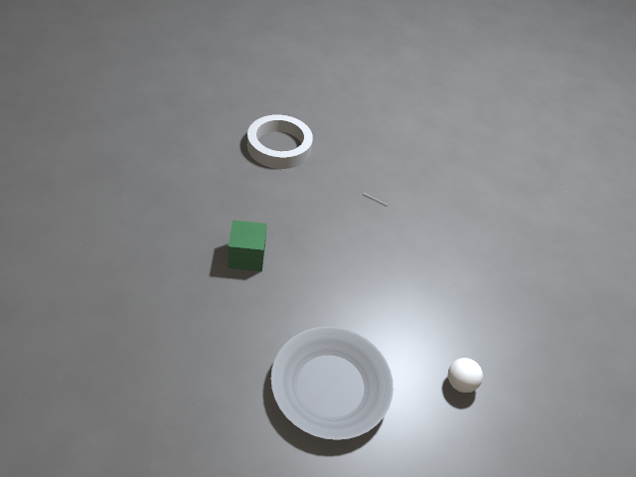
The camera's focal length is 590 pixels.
The distance from pixel (323, 364) to the ball at pixel (465, 375) is 164 mm.
From where the picture was taken, the cube at pixel (246, 245) is about 750 mm away.
The z-distance from the camera to the ball at pixel (465, 375) is 676 mm.
The segment joining pixel (588, 13) and the cube at pixel (246, 245) has a length of 1089 mm.
The z-distance from the camera to pixel (364, 400) is 674 mm.
